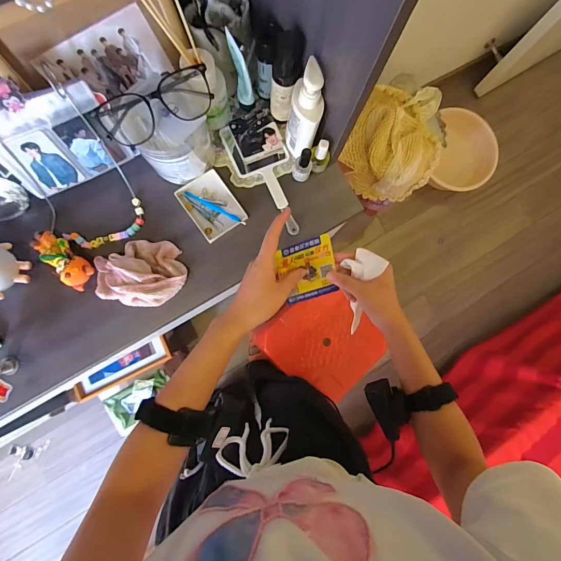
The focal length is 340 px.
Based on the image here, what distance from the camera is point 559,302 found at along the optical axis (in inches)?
45.90

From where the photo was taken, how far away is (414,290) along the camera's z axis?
133.1 centimetres

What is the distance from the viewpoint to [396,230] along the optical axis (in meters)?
1.373

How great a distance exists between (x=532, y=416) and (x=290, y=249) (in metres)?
0.815

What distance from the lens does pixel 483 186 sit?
1.318 meters

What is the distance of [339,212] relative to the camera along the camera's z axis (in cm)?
54.3

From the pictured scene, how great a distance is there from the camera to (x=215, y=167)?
539 millimetres

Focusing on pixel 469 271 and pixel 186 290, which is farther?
pixel 469 271

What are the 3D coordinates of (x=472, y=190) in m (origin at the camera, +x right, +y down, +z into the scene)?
(0.802, -0.375, 1.322)

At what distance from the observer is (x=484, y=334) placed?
1.236 m

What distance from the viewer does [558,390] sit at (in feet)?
2.770

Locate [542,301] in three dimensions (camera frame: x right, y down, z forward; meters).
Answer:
(1.025, 0.081, 1.226)

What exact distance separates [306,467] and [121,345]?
31.7 cm

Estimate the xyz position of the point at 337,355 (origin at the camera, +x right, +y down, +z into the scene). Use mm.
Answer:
(155, 196, 880)

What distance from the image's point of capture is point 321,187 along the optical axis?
21.35 inches

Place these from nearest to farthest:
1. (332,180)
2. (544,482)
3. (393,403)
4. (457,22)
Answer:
1. (544,482)
2. (393,403)
3. (332,180)
4. (457,22)

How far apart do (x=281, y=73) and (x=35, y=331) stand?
49.6 centimetres

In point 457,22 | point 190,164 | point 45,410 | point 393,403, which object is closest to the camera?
point 393,403

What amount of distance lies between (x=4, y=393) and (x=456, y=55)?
1.778 m

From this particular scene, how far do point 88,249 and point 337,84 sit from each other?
1.368 ft

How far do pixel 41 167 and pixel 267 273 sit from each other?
338 mm

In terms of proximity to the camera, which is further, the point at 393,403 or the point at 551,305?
the point at 551,305
